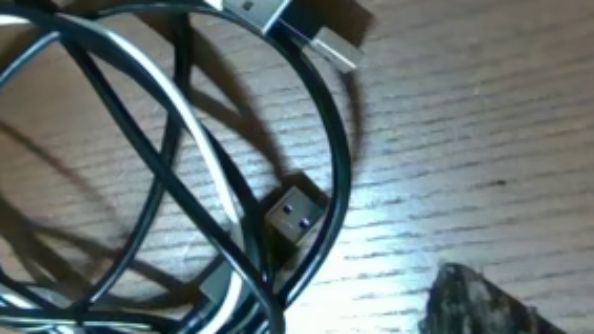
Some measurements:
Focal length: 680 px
The spot at pixel (347,120) lies at roughly 185 mm from the camera.
The camera's distance to the spot at pixel (418,66) comes out to 177 mm.
The spot at pixel (511,196) lies at a distance from the spot at pixel (95,127) of about 115 mm.
The distance of the spot at pixel (82,51) from the spot at pixel (347,120) is about 75 mm.
Measured in 3D, the distance from the spot at pixel (347,28) to the spot at pixel (410,286) is 73 mm.
Seen from the camera, the spot at pixel (347,28) lies at a depth of 176 mm.
